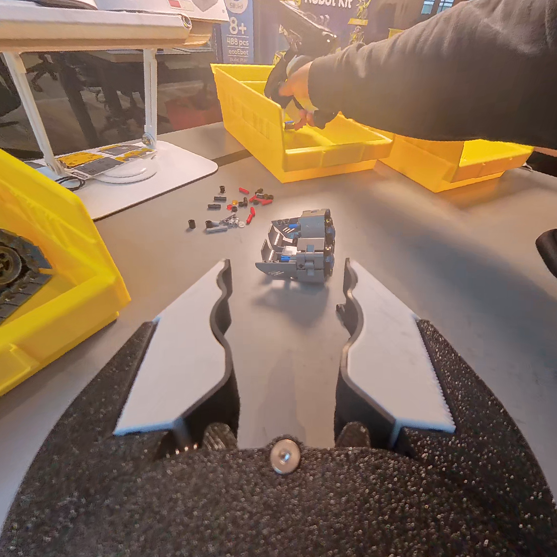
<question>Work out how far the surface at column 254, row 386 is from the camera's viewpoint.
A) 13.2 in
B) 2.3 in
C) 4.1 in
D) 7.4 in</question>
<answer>D)</answer>
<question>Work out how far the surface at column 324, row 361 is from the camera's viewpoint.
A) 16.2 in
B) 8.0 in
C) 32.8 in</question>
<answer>B)</answer>
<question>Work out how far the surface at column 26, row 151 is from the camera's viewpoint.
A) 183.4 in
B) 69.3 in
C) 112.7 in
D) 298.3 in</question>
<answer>B)</answer>
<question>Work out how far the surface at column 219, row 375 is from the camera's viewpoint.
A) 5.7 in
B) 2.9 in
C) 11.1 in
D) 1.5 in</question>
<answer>B)</answer>
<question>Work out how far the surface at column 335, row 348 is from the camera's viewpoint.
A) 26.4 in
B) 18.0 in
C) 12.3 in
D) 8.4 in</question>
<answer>D)</answer>
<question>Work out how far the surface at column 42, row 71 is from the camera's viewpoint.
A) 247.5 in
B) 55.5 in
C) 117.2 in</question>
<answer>C)</answer>
